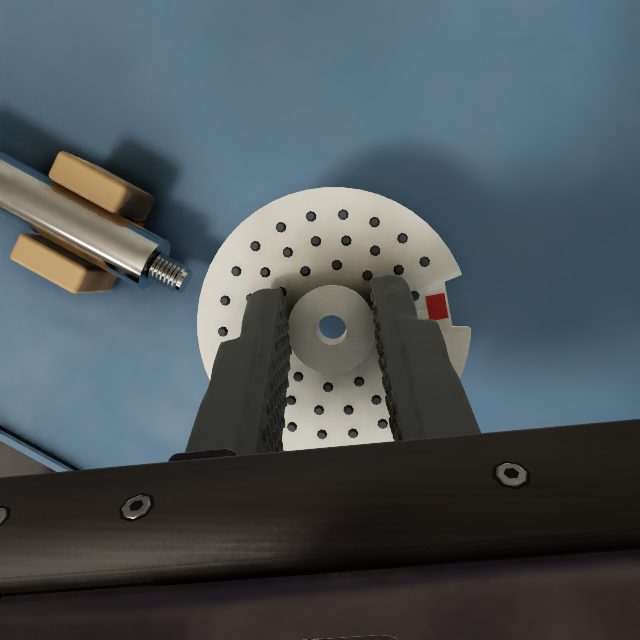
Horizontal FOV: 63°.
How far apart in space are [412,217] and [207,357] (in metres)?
0.080

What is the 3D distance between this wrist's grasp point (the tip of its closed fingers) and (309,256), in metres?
0.019

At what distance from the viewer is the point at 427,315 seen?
0.168 metres

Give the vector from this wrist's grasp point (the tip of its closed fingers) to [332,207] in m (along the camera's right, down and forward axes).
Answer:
(0.001, -0.033, 0.003)

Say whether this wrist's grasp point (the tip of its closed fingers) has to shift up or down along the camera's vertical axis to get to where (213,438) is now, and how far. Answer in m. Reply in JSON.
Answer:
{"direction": "down", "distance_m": 0.026}

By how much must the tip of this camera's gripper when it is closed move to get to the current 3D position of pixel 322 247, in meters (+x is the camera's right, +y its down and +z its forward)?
(-0.002, -0.020, 0.004)

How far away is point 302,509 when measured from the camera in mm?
68

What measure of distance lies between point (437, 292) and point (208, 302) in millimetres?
74

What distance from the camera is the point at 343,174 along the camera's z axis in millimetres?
225

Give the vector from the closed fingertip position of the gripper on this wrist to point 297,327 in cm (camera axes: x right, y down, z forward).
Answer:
(-1.0, 0.5, -0.3)

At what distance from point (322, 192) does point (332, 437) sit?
0.262 ft

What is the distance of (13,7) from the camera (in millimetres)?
227

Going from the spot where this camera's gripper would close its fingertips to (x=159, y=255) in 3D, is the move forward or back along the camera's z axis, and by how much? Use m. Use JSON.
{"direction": "forward", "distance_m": 0.041}

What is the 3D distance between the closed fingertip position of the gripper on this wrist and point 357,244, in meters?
0.023

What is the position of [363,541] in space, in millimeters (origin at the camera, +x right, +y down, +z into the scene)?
(5, 26, 63)

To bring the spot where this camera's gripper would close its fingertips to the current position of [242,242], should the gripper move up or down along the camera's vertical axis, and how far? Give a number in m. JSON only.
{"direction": "up", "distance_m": 0.022}

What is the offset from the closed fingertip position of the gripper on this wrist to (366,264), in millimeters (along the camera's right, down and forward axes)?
(12, -15, 4)

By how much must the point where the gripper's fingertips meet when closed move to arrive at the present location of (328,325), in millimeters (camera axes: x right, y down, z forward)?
(1, 5, 67)

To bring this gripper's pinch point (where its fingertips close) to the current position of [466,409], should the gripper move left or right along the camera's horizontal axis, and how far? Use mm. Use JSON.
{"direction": "right", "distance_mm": 25}

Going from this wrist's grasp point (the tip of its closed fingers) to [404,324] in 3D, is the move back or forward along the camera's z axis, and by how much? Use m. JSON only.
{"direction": "back", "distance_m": 0.035}
